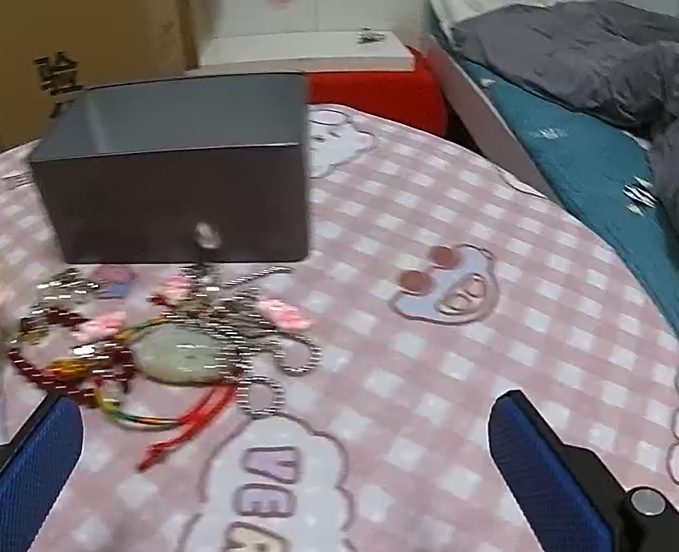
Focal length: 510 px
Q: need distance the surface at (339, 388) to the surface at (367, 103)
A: approximately 53.0 inches
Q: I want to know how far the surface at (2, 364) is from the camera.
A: approximately 8.0 inches
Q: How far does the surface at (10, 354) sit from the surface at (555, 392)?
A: approximately 9.8 inches
